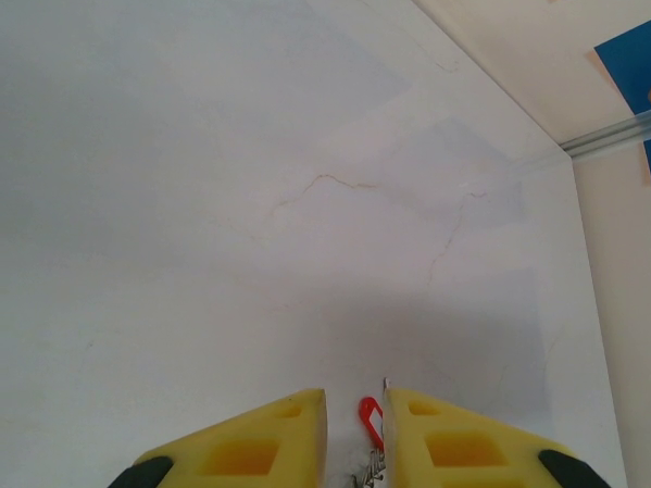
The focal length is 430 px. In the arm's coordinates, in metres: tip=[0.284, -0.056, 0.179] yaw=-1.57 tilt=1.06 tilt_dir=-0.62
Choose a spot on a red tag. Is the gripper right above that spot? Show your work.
Red tag: pixel (372, 420)
Going straight down, the gripper lands at: (107, 408)
Offset right in the picture: about 0.183 m
Offset up in the picture: about -0.009 m
Picture right, in the arm's axes = (cos(yaw), sin(yaw)) = (cos(-1.57), sin(-1.57)) = (0.001, -1.000)
Picture up, in the arm's axes = (-sin(yaw), cos(yaw)) = (1.000, 0.001)
Move = offset right * picture right + offset up * picture up = 0.183 * (0.001, -1.000) + (-0.009) * (1.000, 0.001) = (-0.009, -0.183) m
New position = tip + move = (0.284, -0.056) + (-0.009, -0.183) = (0.275, -0.239) m
Distance to move = sqrt((-0.009)^2 + (-0.183)^2) = 0.183 m
Lined up (within 0.02 m)? 0.183 >= 0.02, so no
